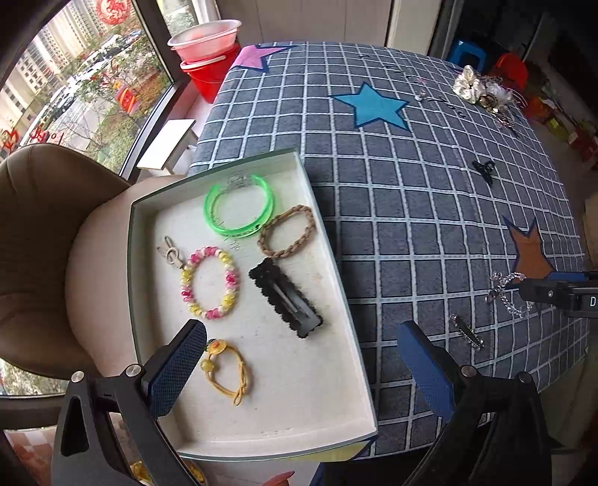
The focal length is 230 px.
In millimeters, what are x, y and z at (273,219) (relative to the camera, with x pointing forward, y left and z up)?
(232, 28, 37)

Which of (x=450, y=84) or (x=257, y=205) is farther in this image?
(x=450, y=84)

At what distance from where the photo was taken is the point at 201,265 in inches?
8.92

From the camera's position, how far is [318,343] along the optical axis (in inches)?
7.96

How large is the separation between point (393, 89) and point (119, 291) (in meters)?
0.643

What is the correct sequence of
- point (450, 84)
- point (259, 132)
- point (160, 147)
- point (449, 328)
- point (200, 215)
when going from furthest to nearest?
point (160, 147), point (450, 84), point (259, 132), point (200, 215), point (449, 328)

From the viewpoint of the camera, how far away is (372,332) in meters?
0.206

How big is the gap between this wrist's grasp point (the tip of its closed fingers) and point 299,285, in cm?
8.8

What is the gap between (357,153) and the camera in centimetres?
26.3

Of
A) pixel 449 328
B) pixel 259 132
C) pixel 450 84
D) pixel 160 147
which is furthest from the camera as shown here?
pixel 160 147

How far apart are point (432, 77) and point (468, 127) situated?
6.66 inches

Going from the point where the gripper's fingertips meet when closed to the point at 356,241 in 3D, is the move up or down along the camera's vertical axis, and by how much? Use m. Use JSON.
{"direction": "up", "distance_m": 0.050}

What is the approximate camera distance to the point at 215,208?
0.245 m

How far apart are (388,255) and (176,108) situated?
139.0 centimetres

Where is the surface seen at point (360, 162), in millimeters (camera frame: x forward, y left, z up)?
(260, -72, 115)

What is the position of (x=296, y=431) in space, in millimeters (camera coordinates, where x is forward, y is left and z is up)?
(178, 5, -171)

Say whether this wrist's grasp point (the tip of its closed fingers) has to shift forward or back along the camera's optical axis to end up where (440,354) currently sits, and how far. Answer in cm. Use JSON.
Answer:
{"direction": "back", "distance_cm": 5.9}

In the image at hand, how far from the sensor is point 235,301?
21.5 centimetres

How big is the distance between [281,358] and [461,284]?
0.679ft

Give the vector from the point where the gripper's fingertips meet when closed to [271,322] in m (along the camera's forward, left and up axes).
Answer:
(0.078, 0.028, -0.027)

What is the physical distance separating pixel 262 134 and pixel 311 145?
0.231 feet

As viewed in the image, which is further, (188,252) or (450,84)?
(450,84)

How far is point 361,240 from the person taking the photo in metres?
0.232

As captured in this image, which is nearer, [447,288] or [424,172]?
[447,288]

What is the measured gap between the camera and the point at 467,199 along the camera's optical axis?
0.238 m

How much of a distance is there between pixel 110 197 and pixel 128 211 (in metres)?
0.104

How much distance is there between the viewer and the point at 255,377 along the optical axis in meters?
0.194
